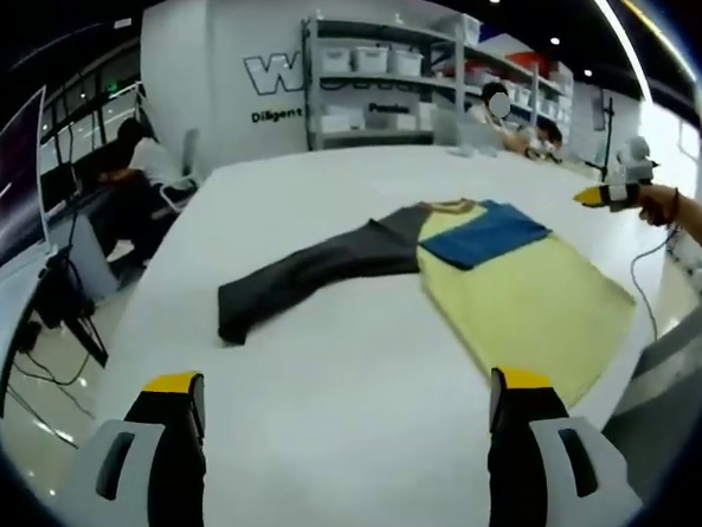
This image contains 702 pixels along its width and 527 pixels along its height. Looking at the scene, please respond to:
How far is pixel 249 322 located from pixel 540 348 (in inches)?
12.37

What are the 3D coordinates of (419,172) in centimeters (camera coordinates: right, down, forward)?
(20.9, -27.4, 70.6)

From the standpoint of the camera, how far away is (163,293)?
11.43 inches

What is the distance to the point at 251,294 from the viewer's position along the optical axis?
269 millimetres

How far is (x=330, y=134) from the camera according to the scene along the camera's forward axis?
1.917 m

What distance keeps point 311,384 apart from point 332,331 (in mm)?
63

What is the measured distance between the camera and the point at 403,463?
0.138 meters

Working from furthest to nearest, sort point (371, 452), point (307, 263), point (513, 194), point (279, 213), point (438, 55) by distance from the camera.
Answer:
point (438, 55), point (513, 194), point (279, 213), point (307, 263), point (371, 452)

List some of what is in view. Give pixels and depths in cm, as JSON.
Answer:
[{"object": "person", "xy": [140, 171], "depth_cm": 127.0}, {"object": "white table", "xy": [340, 402], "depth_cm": 18.4}]

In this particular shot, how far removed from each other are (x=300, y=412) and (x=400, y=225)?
326mm

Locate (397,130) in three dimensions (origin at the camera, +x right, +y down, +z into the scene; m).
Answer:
(0.445, -1.254, 2.127)

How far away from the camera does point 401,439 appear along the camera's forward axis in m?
0.154

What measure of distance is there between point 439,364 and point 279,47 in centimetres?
284.7

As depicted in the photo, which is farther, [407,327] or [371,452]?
[407,327]

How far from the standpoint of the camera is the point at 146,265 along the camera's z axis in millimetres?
1528

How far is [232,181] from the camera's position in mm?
709

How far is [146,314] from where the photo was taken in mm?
253
